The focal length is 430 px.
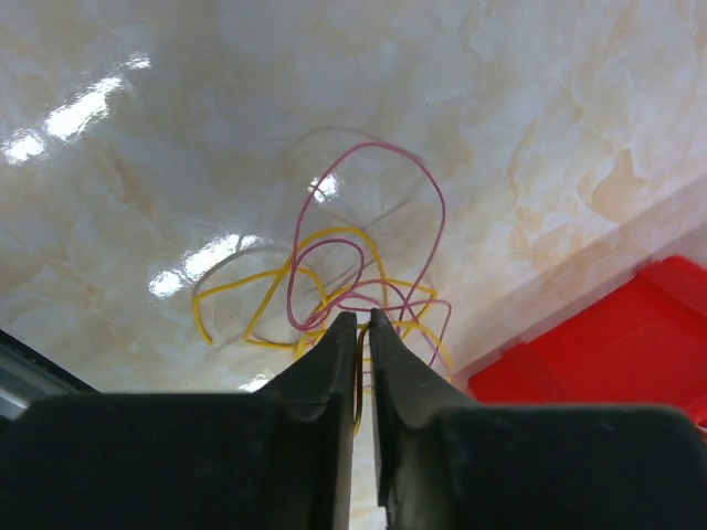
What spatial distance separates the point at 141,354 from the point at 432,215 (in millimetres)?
130

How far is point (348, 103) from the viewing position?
144 mm

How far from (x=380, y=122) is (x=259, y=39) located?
48 millimetres

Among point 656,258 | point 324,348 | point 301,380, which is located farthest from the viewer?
point 656,258

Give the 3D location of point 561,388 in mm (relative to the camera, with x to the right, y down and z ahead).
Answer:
(104, 63, 219)

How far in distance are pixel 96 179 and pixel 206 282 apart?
5.1cm

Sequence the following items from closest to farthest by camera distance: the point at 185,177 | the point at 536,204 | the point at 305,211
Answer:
the point at 185,177 < the point at 305,211 < the point at 536,204

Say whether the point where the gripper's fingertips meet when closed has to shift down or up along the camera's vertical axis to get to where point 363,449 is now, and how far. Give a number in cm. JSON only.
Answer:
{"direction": "down", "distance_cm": 9.0}

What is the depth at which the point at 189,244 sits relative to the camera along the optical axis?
6.00 inches

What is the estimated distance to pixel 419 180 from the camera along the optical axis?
16.9cm

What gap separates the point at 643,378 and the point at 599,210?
85mm

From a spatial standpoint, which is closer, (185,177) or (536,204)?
(185,177)

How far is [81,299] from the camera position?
0.492 ft

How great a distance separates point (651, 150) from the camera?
202 millimetres

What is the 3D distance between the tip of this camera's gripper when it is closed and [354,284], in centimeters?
3.9

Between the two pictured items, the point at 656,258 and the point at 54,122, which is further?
the point at 656,258

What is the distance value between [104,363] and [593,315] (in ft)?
0.813

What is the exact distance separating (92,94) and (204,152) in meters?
0.033

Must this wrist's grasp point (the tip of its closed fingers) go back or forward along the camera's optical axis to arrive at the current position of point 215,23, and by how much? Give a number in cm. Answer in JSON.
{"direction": "back", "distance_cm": 2.9}

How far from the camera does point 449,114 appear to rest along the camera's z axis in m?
0.158

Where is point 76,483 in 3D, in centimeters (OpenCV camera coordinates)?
(-2.0, 1.6, 3.0)

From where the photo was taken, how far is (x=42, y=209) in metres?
0.131

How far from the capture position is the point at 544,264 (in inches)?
8.67

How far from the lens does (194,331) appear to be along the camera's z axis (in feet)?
0.566

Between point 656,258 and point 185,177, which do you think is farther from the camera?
point 656,258

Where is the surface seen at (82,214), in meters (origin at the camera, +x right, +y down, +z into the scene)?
(-0.088, -0.016, 0.136)

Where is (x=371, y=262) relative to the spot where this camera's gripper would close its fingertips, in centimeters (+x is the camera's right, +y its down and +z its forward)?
(0.4, -2.1, 3.4)
